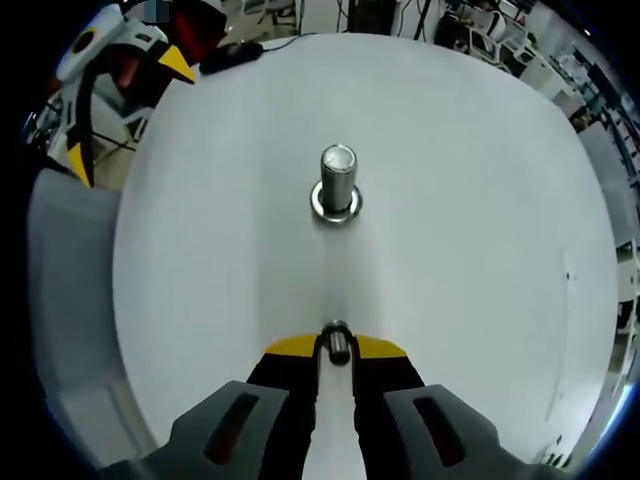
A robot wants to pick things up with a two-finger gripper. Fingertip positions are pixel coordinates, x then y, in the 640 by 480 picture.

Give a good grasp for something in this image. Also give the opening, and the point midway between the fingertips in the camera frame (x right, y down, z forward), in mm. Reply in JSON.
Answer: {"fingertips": [[290, 184], [384, 191]], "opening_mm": 59, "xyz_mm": [6, -35, 126]}

